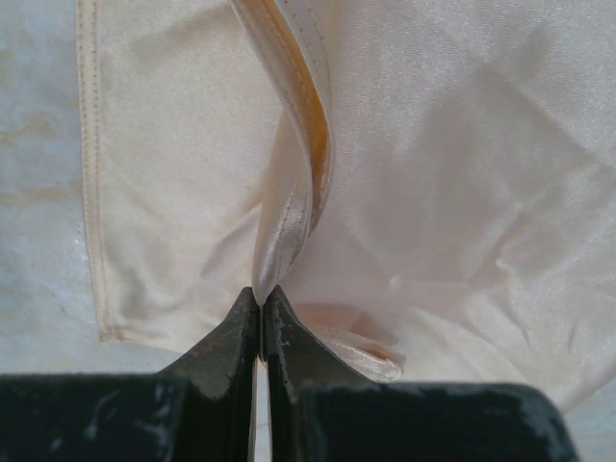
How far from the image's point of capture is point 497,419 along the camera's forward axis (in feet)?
0.11

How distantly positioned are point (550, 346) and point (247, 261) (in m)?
0.16

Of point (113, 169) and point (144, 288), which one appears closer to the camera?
point (113, 169)

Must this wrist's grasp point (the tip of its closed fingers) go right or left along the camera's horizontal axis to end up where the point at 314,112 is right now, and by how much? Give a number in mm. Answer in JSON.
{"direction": "right", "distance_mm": 18}

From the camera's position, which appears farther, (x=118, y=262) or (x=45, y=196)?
(x=118, y=262)

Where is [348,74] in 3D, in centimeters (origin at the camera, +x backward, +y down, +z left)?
(-14.3, -5.3, -1.4)

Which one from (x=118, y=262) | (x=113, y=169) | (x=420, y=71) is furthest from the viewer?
(x=118, y=262)

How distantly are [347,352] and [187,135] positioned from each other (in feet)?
0.44

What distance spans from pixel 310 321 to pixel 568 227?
121 mm

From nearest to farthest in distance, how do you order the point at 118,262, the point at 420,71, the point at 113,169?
the point at 420,71, the point at 113,169, the point at 118,262

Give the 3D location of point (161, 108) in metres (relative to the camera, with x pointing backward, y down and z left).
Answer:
(-0.154, -0.047, 0.056)

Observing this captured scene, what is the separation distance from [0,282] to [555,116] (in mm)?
276

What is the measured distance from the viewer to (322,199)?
0.553 ft

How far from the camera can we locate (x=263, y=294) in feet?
0.43

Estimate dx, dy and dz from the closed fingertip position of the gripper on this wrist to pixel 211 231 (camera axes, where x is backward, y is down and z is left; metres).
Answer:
(-0.041, -0.021, 0.029)

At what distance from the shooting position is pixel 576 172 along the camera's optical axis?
6.39 inches

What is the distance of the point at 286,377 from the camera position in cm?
7.1

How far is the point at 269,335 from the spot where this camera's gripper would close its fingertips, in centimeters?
5.0

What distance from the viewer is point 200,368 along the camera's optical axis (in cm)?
7.4

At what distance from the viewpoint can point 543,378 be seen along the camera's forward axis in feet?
0.76

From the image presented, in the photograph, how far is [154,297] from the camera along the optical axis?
0.713 ft

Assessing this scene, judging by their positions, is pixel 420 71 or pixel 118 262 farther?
pixel 118 262

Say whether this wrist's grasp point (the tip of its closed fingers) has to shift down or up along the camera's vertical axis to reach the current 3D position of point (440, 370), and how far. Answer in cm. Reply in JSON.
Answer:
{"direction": "down", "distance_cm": 5.5}

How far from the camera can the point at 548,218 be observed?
0.572ft

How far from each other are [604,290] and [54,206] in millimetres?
251

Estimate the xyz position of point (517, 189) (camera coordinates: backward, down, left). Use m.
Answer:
(-0.167, -0.016, -0.080)

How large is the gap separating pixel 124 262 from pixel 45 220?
0.137 ft
